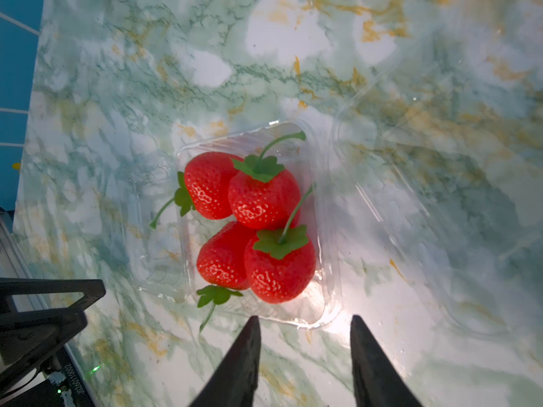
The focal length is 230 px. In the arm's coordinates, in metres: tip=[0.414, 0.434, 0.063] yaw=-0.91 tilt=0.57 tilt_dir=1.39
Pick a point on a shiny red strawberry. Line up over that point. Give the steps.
Shiny red strawberry: at (219, 265)
Going straight down, the gripper lands at: (330, 285)
Gap right in the picture ≈ -0.055 m
Gap up in the picture ≈ 0.014 m
Picture right, in the arm's axes = (cos(yaw), sin(yaw)) = (cos(-0.91), sin(-0.91)) = (0.614, -0.790)
Picture up, in the arm's axes = (-sin(yaw), cos(yaw)) = (0.790, 0.614)
Move = gap right × picture right + gap up × picture up = -0.055 × (0.614, -0.790) + 0.014 × (0.790, 0.614) = (-0.023, 0.052) m
Goal = tip + move = (0.414, 0.434) + (-0.023, 0.052) = (0.391, 0.486) m
Distance to move = √((-0.023)² + 0.052²) = 0.057 m
Lined up before the move (within 0.02 m)? 0.057 ≥ 0.02, so no
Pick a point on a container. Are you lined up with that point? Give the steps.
Container: at (472, 144)
Going straight down, the gripper lands at: (330, 285)
Gap right in the picture ≈ 0.067 m
Gap up in the picture ≈ 0.073 m
Picture right, in the arm's axes = (cos(yaw), sin(yaw)) = (cos(-0.91), sin(-0.91)) = (0.614, -0.790)
Picture up, in the arm's axes = (-sin(yaw), cos(yaw)) = (0.790, 0.614)
Move = gap right × picture right + gap up × picture up = 0.067 × (0.614, -0.790) + 0.073 × (0.790, 0.614) = (0.099, -0.008) m
Goal = tip + move = (0.414, 0.434) + (0.099, -0.008) = (0.513, 0.426) m
Distance to move = √(0.099² + (-0.008)²) = 0.099 m
Lined up (within 0.02 m)? 0.099 ≥ 0.02, so no
